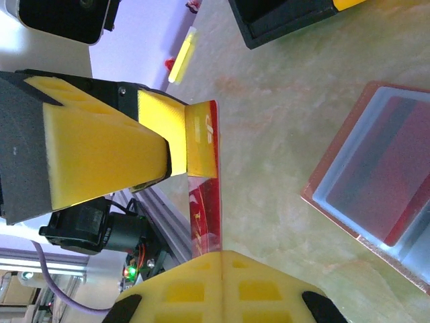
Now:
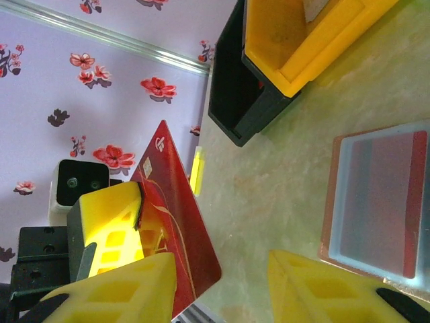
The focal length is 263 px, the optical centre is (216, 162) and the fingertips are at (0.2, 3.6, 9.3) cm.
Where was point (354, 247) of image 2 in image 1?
[343, 200]
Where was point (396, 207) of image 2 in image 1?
[408, 180]
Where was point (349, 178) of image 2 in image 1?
[369, 133]
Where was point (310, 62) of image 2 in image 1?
out of view
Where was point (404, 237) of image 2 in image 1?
[403, 210]
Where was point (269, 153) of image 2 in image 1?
[280, 67]
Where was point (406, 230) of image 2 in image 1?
[409, 205]
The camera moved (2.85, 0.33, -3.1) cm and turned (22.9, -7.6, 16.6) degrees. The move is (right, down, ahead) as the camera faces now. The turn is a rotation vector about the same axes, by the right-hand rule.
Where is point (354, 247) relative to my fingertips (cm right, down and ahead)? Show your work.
In image 1: (343, 200)
Lens distortion: small
Without the rotation = (343, 200) rotated by (-22.9, 7.6, -16.6) degrees = (433, 272)
Shift in x = 433 − 354 = 79 px
Pixels from centre = 433 − 216 = 217 px
Depth = (focal length × move right − pixels from centre × move ahead) / shift = (263 × 2.85 − 217 × (-3.1)) / 79 = (749.55 − (-672.7)) / 79 = 1422.25 / 79 = 18.0 cm
Right of the camera = (x − centre x) × depth / focal length = (354 − 216) × 18.0 / 263 = 9.4 cm
Down from the camera = (y − centre y) × depth / focal length = (247 − 162) × 18.0 / 263 = 5.8 cm
Offset = (right, down, depth) − fingertips = (9.4, 5.8, 18.0) − (0.2, 3.6, 9.3) = (9.2, 2.2, 8.7) cm
Between the fingers? no
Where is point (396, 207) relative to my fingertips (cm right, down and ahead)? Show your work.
In image 1: (408, 180)
Lens distortion: small
Without the rotation = (408, 180) rotated by (-22.9, 7.6, -16.6) degrees = (498, 226)
Shift in x = 498 − 396 = 102 px
Pixels from centre = 498 − 216 = 282 px
Depth = (focal length × move right − pixels from centre × move ahead) / shift = (263 × 2.85 − 282 × (-3.1)) / 102 = (749.55 − (-874.2)) / 102 = 1623.75 / 102 = 15.9 cm
Right of the camera = (x − centre x) × depth / focal length = (396 − 216) × 15.9 / 263 = 10.9 cm
Down from the camera = (y − centre y) × depth / focal length = (207 − 162) × 15.9 / 263 = 2.7 cm
Offset = (right, down, depth) − fingertips = (10.9, 2.7, 15.9) − (0.2, 3.6, 9.3) = (10.7, -0.9, 6.6) cm
Between the fingers? no
